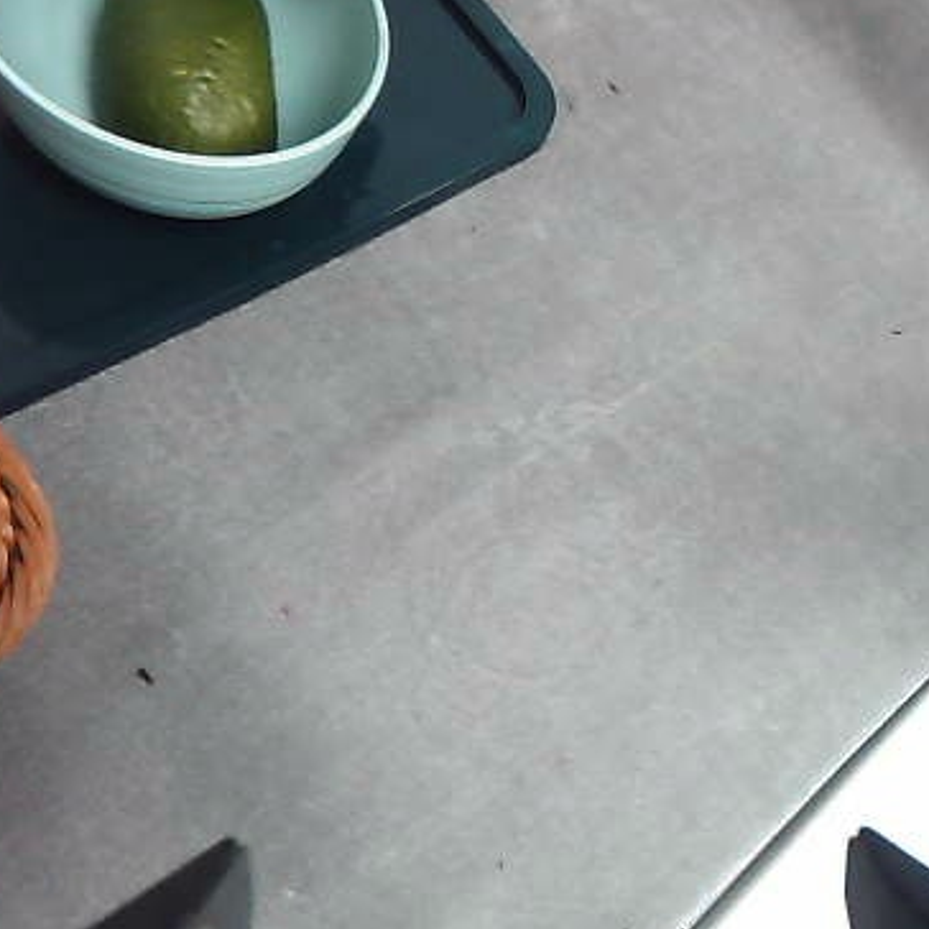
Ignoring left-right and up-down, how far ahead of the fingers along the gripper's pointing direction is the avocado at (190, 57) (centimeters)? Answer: 27.2
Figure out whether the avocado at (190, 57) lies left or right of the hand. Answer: left
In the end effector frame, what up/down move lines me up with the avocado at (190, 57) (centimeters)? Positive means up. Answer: +9.8
